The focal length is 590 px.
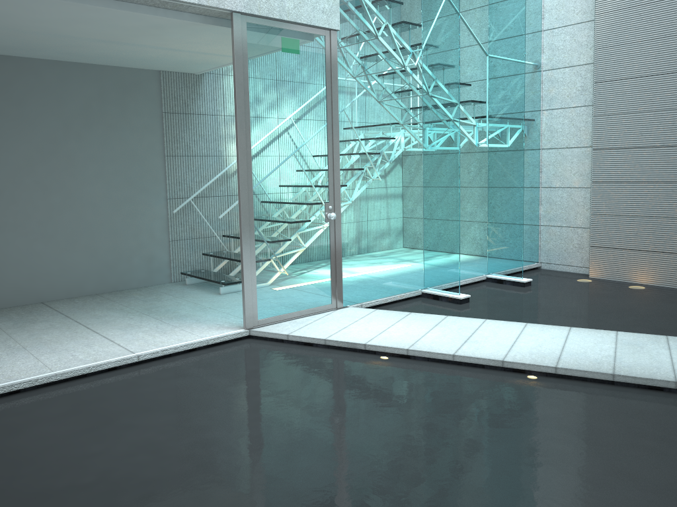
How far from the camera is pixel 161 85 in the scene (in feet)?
17.9

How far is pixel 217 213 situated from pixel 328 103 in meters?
2.17

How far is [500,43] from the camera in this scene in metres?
5.36

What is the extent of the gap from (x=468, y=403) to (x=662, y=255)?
11.2 ft

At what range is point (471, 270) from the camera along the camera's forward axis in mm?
5506

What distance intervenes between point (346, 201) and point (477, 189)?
1.65 metres

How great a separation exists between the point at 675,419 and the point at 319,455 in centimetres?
154

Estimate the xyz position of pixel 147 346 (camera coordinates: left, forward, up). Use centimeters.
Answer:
(116, 356, -69)

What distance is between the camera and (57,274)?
4.96m

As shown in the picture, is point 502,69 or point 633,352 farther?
point 502,69

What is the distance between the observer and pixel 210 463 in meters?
2.23

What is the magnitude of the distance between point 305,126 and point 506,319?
6.55 feet

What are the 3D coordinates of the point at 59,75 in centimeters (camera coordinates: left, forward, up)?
(232, 487, 131)

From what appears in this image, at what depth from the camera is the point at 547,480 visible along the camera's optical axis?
2.05 metres

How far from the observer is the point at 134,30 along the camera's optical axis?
3.92 m

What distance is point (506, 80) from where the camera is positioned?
5.35m

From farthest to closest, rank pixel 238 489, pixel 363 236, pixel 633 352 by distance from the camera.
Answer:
pixel 363 236, pixel 633 352, pixel 238 489

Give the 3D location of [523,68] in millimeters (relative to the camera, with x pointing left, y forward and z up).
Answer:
(-1643, 5211, 1463)

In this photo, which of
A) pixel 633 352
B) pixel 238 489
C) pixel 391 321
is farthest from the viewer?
pixel 391 321

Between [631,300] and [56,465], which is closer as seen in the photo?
[56,465]

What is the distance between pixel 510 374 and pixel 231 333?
1757 mm

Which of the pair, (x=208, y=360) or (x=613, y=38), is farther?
(x=613, y=38)

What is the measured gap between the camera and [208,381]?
3112 mm
